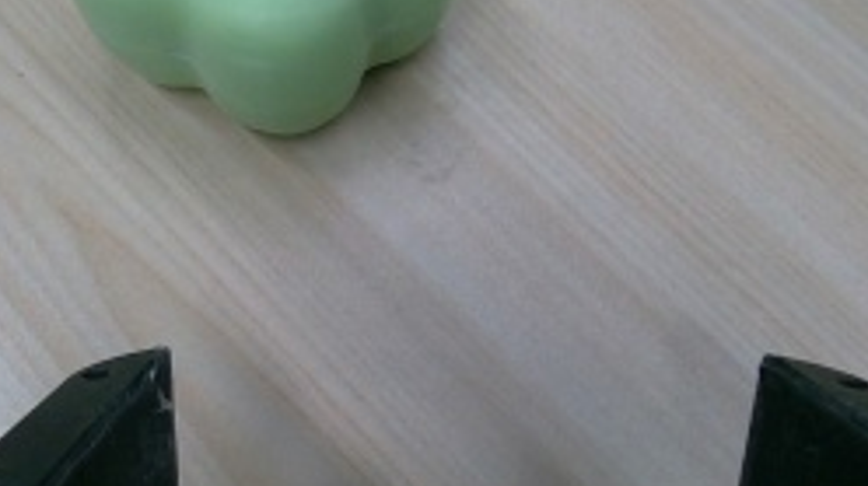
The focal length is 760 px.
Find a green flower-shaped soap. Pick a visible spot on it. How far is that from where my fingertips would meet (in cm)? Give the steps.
Where the fingertips would meet: at (443, 379), depth ≈ 11.2 cm
Green flower-shaped soap: at (253, 8), depth ≈ 11.2 cm
Forward = object depth − fingertip depth = 11.2 − 11.2 = 0.0 cm
Right of the fingertips ≈ -2.8 cm
Down from the fingertips ≈ -5.5 cm
Total distance = √(forward² + right² + down²) = √(0.0² + (-2.8)² + (-5.5)²) = 6.2 cm
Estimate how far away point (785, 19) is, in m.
0.158
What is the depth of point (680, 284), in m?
0.142
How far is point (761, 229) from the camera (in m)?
0.146
